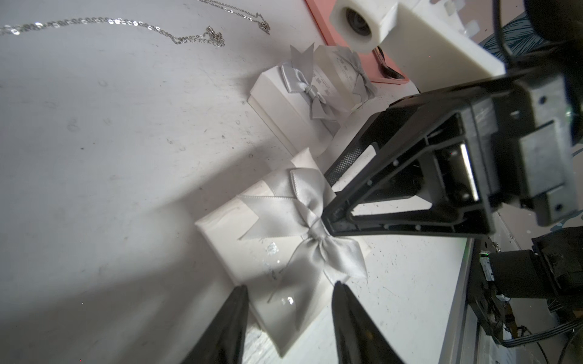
### Does the direction the gripper faces take it within 4.6 cm of the grey satin bow near (288, 213)?
yes

### How far forward along the gripper's axis does the grey satin bow near (288, 213) sit relative to the gripper's fingertips, in cm? Roughly is fine.
3 cm

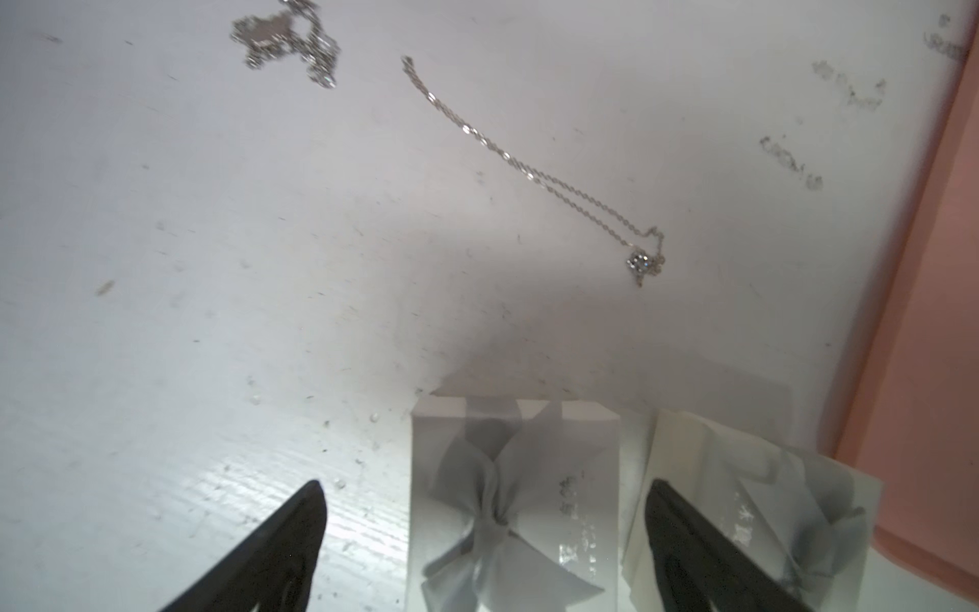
### How far forward along the gripper's axis does the white bow-topped cardboard jewelry box near (514, 464) sit relative to the gripper's fingertips, in cm? Roughly is fine.
2 cm

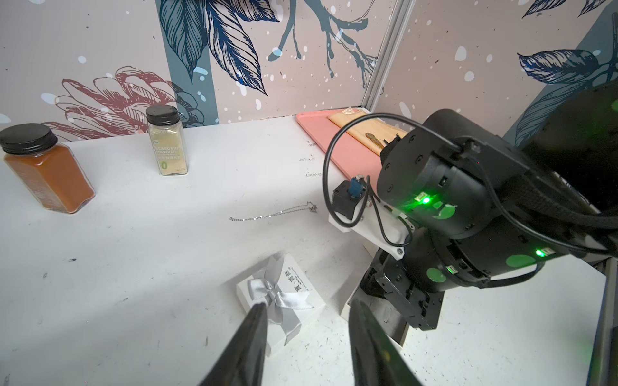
### How far forward along the gripper's axis does the bow-topped box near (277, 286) sit relative to the gripper's fingertips, in cm? Roughly is fine.
12 cm

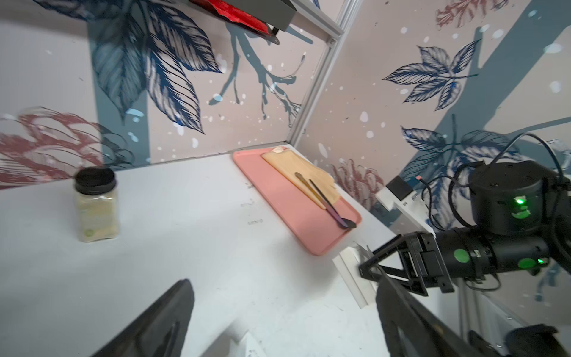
### How far forward along the gripper's axis does the pink tray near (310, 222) sit relative to the gripper's fingertips, in cm? Roughly is fine.
36 cm

